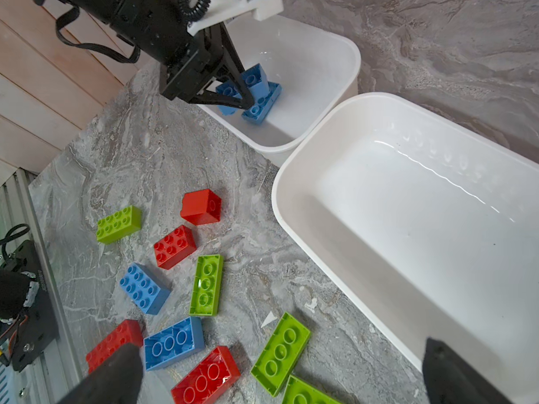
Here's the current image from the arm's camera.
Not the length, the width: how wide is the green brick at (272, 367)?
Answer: 3.5 cm
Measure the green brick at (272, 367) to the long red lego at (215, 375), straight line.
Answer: 6.1 cm
